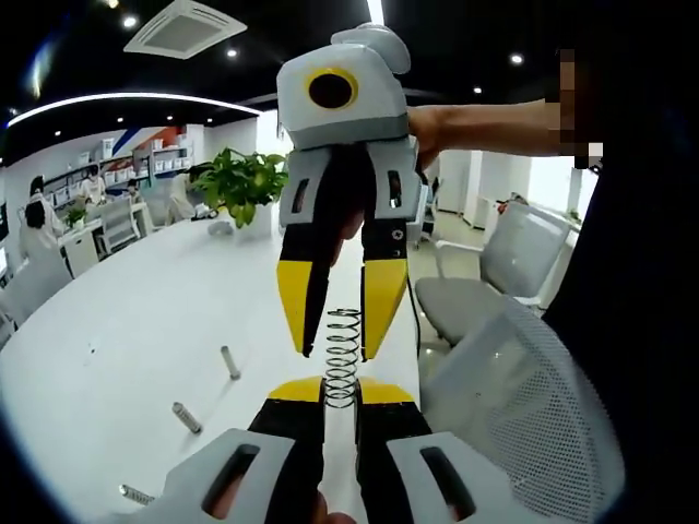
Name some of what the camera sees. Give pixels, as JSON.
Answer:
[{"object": "spring", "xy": [342, 346]}]

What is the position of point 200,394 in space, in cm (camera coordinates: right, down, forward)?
(-19.6, 16.7, 23.9)

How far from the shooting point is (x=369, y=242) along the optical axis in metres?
0.112

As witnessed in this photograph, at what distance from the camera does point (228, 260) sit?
2.047 ft

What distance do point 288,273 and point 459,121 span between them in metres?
0.205

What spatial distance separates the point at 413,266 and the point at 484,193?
3.003 metres

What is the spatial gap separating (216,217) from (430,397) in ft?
4.134

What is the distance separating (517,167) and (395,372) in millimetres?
5268

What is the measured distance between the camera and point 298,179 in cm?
13.4

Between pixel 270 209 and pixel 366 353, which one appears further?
pixel 270 209

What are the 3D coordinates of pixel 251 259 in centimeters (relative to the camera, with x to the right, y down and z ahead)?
(-26.8, -3.9, 63.7)

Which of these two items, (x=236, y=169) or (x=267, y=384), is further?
(x=236, y=169)

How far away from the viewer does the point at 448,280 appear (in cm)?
114.5

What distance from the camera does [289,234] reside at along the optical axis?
12.5 cm

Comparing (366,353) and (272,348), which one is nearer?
(366,353)

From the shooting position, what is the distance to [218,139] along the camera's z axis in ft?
17.628

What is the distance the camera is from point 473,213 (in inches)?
165.06

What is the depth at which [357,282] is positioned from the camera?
0.541 metres
